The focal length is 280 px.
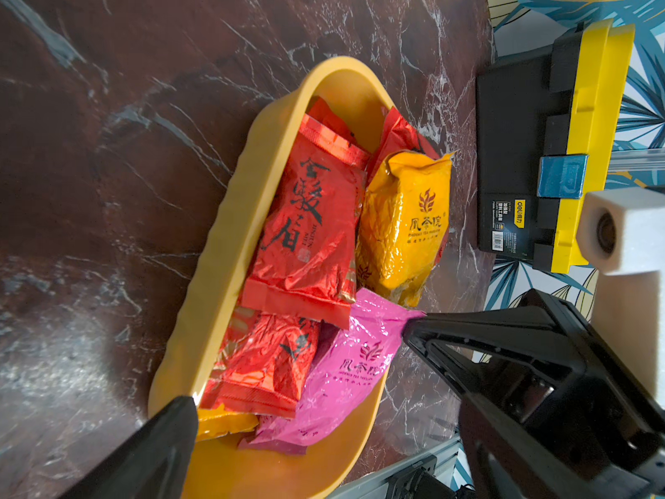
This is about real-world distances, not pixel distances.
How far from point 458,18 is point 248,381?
1.626 feet

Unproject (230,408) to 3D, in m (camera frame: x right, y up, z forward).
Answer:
(-0.047, -0.068, 0.127)

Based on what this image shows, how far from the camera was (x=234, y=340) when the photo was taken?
0.12 meters

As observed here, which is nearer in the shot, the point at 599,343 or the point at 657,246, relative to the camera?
the point at 657,246

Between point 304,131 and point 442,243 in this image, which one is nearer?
point 304,131

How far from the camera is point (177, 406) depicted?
0.277 feet

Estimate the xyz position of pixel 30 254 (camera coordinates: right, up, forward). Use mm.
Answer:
(-128, -2, 115)

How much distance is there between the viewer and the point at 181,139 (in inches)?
6.00

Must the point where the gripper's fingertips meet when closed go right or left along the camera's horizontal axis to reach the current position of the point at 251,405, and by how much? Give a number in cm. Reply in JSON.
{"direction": "left", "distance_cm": 3.7}

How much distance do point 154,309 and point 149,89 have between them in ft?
0.36

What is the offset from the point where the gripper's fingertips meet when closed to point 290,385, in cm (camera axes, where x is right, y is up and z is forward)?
(-2.0, -1.5, 4.9)

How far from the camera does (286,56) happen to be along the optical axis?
0.20m

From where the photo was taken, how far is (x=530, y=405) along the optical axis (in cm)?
14.9

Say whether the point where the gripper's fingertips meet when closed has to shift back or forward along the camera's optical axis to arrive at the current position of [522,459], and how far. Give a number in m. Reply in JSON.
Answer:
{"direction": "back", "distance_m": 0.028}

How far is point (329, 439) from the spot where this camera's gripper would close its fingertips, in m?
0.15

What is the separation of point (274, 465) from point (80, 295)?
0.493 feet

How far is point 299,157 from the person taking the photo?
0.13 meters

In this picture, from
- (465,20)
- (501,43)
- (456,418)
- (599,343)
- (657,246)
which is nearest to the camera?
(657,246)

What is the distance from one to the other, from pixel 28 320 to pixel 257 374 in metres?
0.10

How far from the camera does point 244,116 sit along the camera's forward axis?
0.18 m

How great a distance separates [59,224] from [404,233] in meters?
0.16

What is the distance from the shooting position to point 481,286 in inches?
27.37

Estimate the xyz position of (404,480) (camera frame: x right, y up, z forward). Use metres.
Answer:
(0.115, -0.348, 0.452)

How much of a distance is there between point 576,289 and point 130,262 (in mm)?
894

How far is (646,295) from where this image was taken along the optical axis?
127mm

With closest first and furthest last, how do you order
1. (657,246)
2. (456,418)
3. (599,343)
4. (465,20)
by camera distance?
(657,246) → (599,343) → (465,20) → (456,418)
